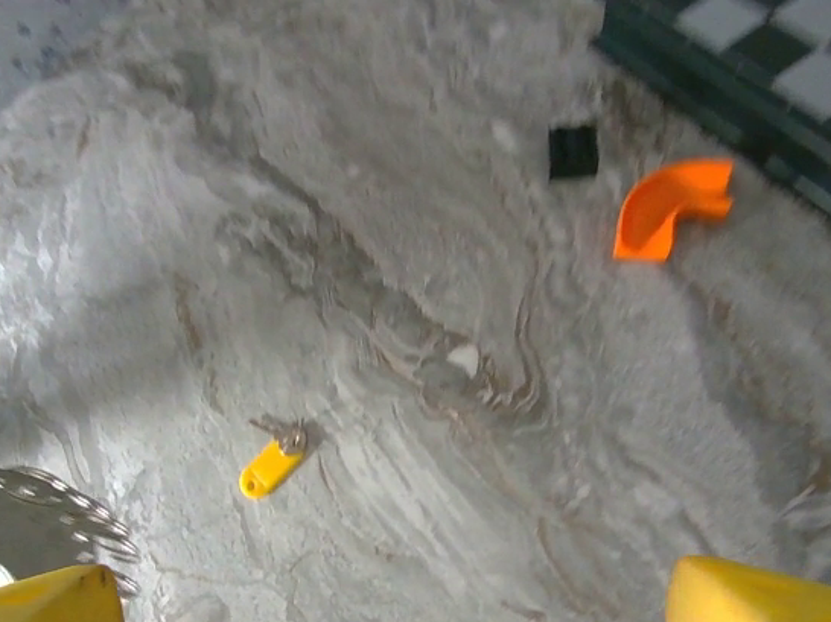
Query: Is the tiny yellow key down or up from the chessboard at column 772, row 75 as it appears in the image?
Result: down
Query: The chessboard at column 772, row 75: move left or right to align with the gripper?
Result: left
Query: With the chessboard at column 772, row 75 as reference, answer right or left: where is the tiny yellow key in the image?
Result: left
